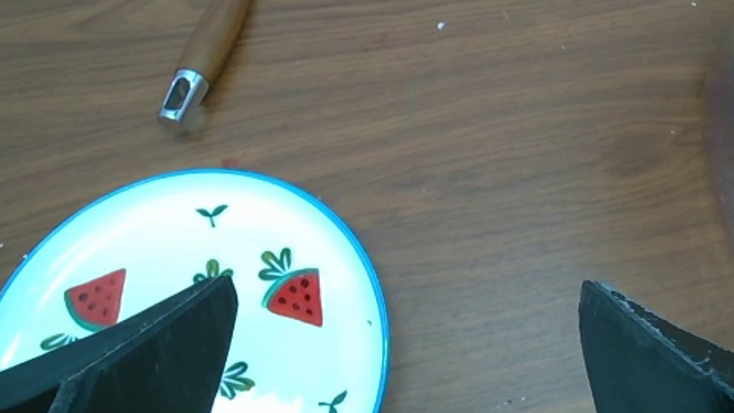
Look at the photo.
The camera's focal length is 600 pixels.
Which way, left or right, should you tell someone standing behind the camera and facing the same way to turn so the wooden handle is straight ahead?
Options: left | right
left
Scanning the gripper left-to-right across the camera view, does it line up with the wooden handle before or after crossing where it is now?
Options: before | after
before
